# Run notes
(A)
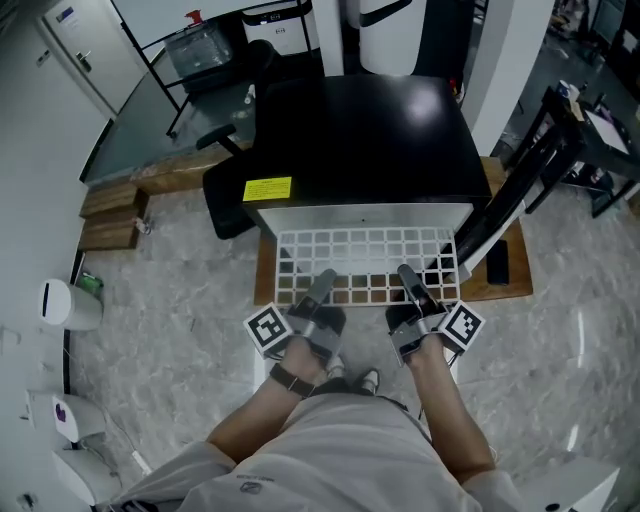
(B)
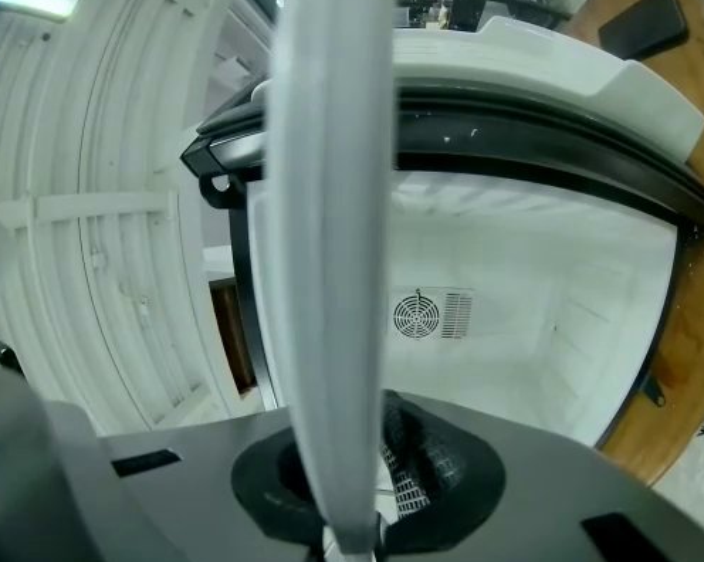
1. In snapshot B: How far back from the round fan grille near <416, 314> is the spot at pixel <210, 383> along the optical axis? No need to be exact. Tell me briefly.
Just about 120 cm.
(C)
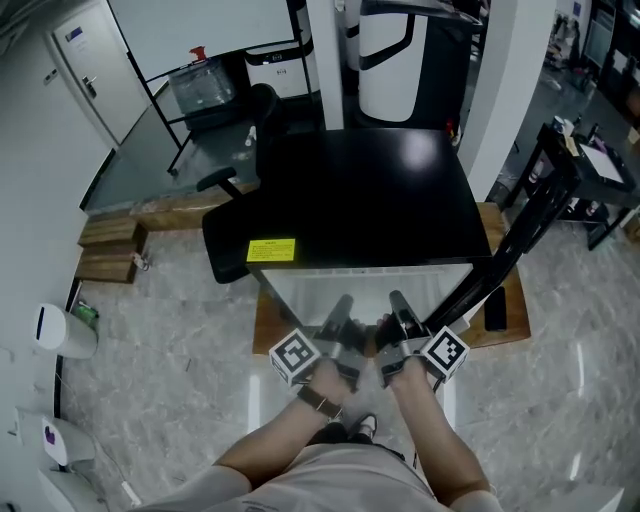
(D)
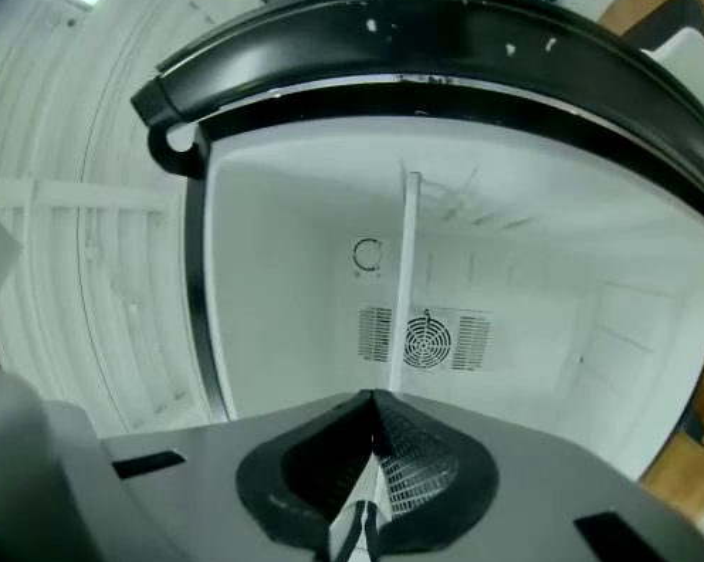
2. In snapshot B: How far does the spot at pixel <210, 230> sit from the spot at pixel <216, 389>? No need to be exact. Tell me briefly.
Somewhere around 139 cm.
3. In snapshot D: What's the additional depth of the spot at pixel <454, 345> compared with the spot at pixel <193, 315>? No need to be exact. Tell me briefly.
Looks like 15 cm.
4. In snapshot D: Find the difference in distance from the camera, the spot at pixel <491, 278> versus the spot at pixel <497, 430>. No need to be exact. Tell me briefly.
It's 20 cm deeper.
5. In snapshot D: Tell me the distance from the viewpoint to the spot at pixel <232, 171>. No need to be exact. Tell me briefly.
11 cm from the camera.
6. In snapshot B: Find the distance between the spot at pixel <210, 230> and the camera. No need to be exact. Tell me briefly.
178 cm from the camera.
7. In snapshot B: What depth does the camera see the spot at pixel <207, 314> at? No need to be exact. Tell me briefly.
Somewhere near 151 cm.
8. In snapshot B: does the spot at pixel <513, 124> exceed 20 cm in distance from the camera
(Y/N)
N
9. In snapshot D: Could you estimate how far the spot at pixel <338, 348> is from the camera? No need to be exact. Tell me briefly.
That's 32 cm.
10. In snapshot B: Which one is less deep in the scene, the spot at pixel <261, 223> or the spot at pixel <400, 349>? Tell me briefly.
I'd say the spot at pixel <261, 223>.
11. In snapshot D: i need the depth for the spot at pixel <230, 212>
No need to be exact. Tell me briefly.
Around 12 cm.
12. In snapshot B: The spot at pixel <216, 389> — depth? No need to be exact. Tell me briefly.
Its depth is about 156 cm.
